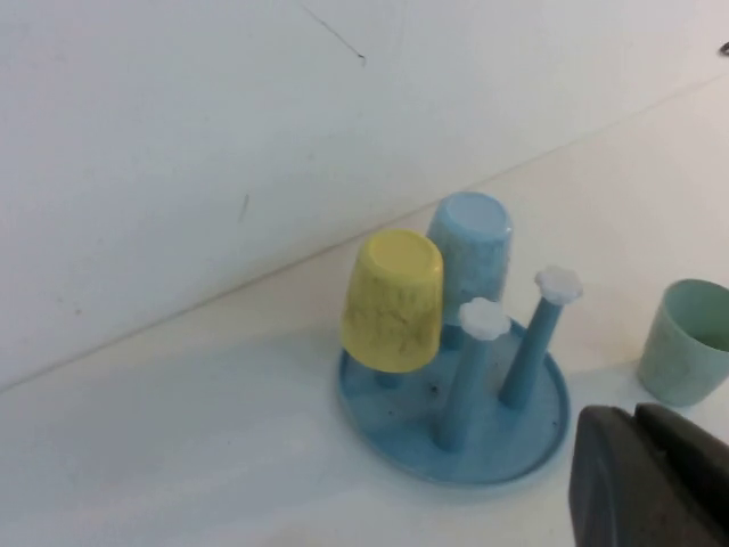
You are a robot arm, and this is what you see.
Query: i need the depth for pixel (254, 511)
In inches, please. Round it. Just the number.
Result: 19
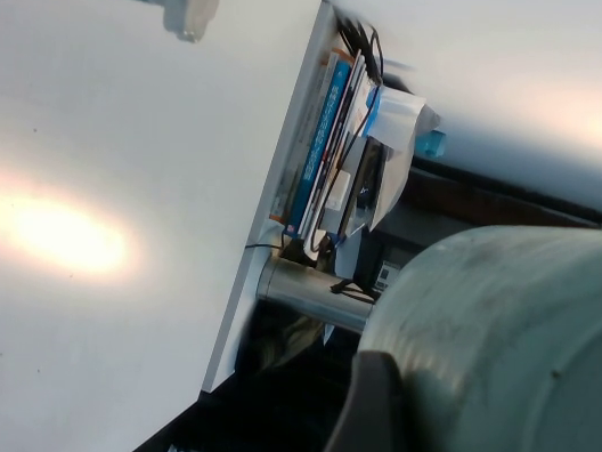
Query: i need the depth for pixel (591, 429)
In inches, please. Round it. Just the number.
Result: 4
